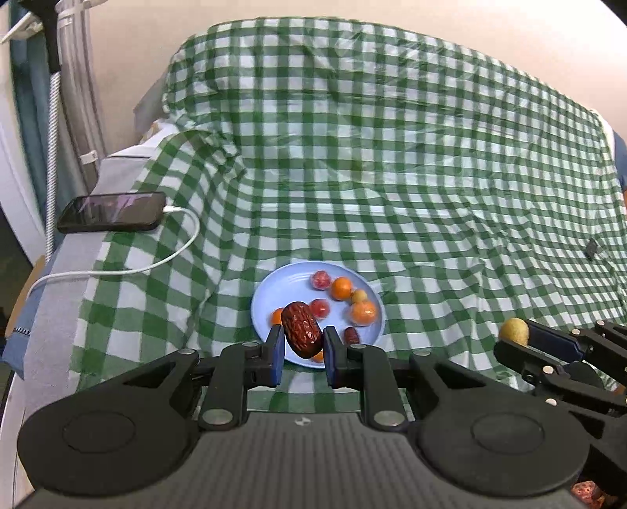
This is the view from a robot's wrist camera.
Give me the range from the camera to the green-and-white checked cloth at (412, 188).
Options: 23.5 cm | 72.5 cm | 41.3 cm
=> 72.5 cm
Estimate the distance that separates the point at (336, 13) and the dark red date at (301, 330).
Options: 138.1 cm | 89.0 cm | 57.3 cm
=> 89.0 cm
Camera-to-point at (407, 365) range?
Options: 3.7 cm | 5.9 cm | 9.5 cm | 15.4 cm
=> 9.5 cm
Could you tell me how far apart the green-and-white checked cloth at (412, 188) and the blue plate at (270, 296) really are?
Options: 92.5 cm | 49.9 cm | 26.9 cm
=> 49.9 cm
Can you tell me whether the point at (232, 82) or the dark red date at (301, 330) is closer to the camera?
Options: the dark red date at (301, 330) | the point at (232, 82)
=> the dark red date at (301, 330)
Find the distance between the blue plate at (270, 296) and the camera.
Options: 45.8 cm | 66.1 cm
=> 45.8 cm
